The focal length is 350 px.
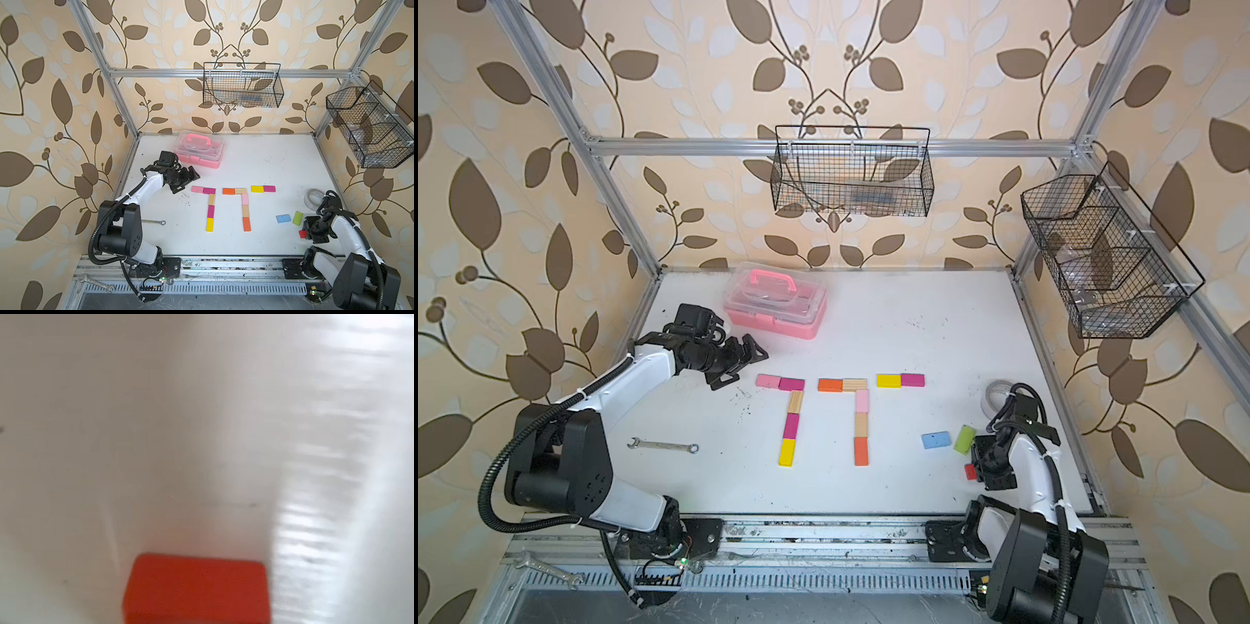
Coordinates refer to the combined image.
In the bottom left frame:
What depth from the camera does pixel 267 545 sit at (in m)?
0.077

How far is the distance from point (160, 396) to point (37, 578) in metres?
0.057

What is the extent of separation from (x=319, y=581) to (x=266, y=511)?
22 mm

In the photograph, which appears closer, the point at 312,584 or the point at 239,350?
the point at 239,350

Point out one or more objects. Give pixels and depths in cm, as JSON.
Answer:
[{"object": "red block", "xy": [196, 595], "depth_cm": 7.2}]

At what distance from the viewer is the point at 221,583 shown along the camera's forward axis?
0.074m

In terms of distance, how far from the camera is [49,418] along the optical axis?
0.065m

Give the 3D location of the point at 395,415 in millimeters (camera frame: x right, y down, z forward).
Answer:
(32, -9, 62)

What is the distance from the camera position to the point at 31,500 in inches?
2.91

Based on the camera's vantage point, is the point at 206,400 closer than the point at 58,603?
Yes

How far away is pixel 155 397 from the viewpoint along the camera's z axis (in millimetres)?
62

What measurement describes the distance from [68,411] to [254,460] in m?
0.036

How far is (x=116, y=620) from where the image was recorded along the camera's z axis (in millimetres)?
91

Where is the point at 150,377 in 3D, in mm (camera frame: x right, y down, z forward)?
(-10, -15, 61)

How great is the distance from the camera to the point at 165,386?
0.201 ft

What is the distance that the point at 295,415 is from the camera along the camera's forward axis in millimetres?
63
